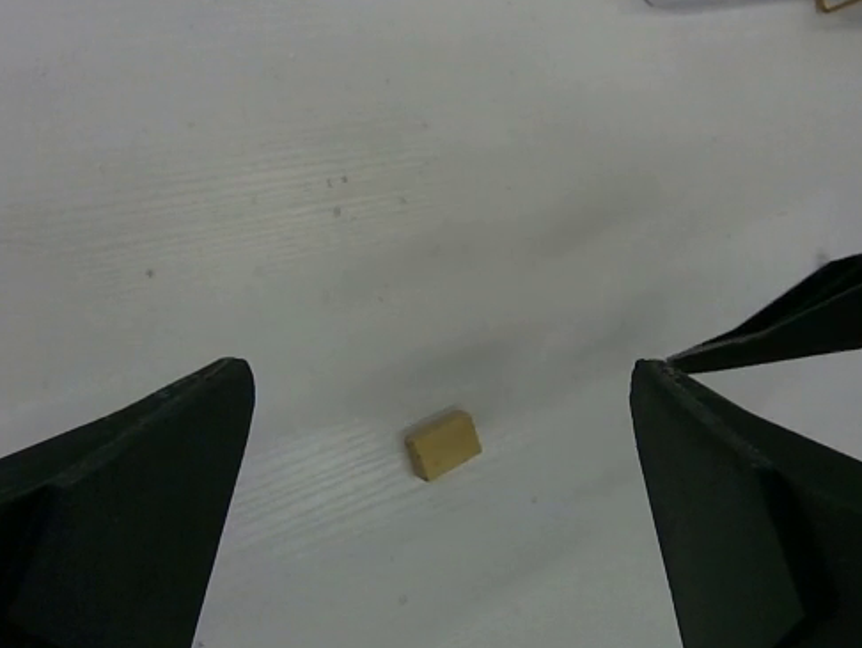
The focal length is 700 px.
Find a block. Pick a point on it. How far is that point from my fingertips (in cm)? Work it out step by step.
Where the fingertips would meet: pixel (438, 374), depth ≈ 14.9 cm
Block: pixel (446, 446), depth ≈ 33.1 cm
Forward = object depth - fingertip depth = 33.1 - 14.9 = 18.2 cm
Right of the fingertips ≈ -0.4 cm
Down from the fingertips ≈ 5.4 cm
Distance = √(forward² + right² + down²) = √(18.2² + (-0.4)² + 5.4²) = 19.0 cm
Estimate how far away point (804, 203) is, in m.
0.50
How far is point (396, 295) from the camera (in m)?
0.33
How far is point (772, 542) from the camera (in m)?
0.08
